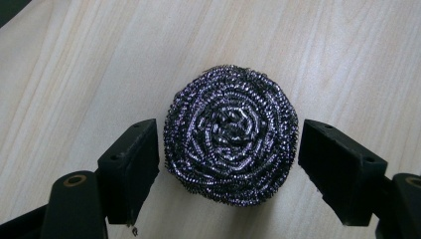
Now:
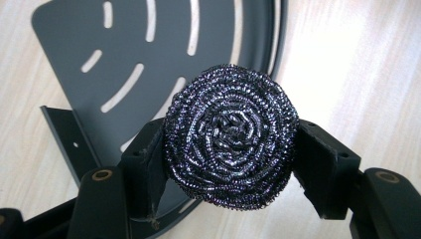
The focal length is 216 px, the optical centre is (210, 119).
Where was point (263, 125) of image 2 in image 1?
moved
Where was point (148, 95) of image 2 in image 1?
out of view
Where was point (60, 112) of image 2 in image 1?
out of view
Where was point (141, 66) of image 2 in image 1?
out of view
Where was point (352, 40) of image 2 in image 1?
out of view
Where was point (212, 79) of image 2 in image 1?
moved
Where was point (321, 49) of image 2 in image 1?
out of view
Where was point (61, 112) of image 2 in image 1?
out of view
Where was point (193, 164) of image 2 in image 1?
moved
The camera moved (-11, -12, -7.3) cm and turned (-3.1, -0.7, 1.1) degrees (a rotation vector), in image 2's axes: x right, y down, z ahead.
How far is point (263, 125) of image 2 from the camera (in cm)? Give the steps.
Match in image 1: it moved, so can't triangulate
Estimated depth ≈ 8.4 cm
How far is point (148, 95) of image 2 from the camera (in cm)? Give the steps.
Match in image 1: out of view, so can't triangulate
Estimated depth ≈ 19.6 cm
